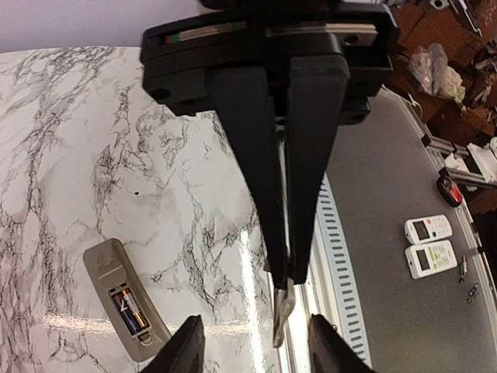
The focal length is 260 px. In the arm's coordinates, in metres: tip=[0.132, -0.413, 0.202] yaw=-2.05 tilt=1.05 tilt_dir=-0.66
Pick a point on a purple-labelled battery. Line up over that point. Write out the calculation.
Purple-labelled battery: pixel (126, 315)
Going straight down, the gripper lands at: (206, 342)
Error right in the picture: about -0.083 m
Error up in the picture: about 0.018 m
Picture right, in the arm's axes = (cos(yaw), sin(yaw)) = (cos(-2.05), sin(-2.05)) = (-0.461, -0.887)
Picture up, in the arm's axes = (-sin(yaw), cos(yaw)) = (0.887, -0.461)
Move = error right * picture right + error up * picture up = -0.083 * (-0.461, -0.887) + 0.018 * (0.887, -0.461) = (0.054, 0.065) m
Goal = tip + move = (0.132, -0.413) + (0.054, 0.065) = (0.186, -0.348) m
Distance to move = sqrt(0.054^2 + 0.065^2) = 0.085 m
Lined up to begin with (within 0.02 m)? 0.085 >= 0.02, so no
